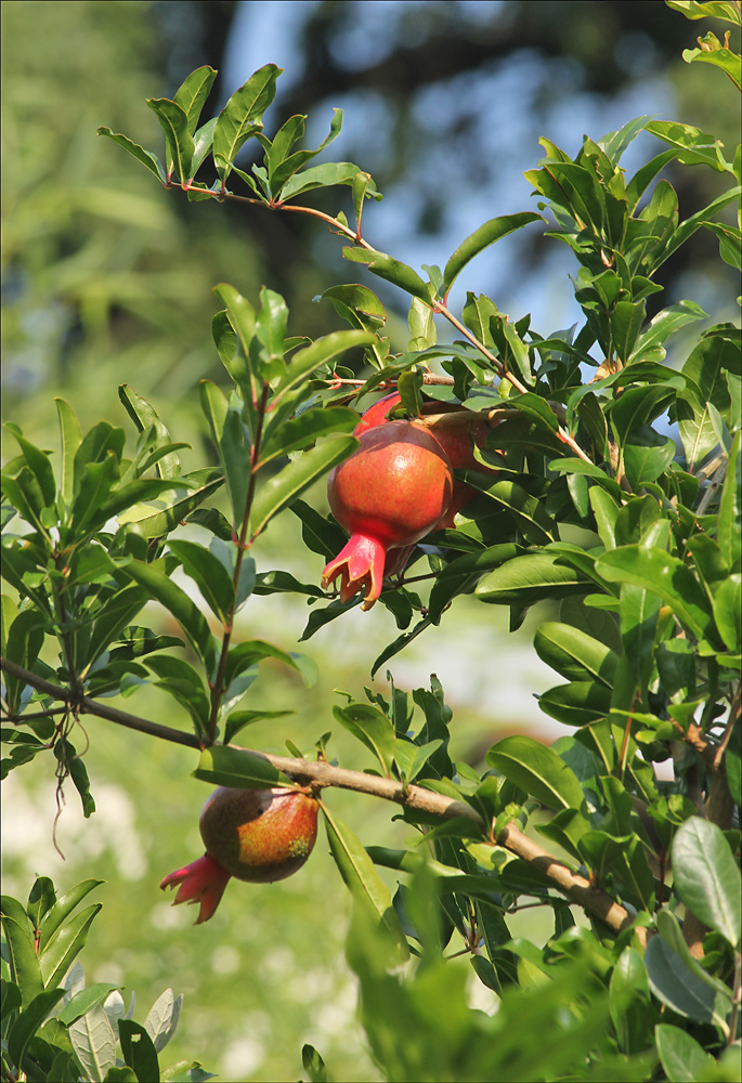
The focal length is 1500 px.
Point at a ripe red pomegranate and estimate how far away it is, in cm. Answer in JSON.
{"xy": [385, 504], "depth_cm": 67.7}
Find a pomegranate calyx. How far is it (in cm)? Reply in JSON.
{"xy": [358, 570], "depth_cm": 68.7}
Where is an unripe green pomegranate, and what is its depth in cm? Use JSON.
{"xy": [247, 843], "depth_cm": 66.2}
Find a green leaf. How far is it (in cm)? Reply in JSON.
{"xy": [362, 877], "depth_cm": 61.0}
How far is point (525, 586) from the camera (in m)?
0.657
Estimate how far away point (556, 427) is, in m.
0.670
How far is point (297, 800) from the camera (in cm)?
65.7
